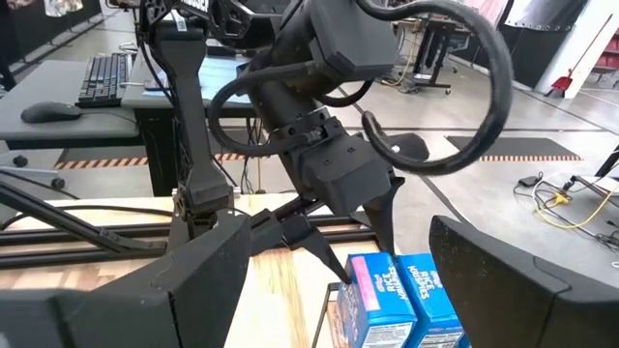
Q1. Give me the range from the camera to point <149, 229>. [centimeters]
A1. 60.7 cm

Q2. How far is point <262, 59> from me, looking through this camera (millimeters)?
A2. 251 mm

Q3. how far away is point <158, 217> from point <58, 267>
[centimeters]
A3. 18.0 cm

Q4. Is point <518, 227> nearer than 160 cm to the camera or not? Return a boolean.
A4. false

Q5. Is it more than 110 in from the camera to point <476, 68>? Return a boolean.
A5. true

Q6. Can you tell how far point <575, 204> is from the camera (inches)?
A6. 102.7 in

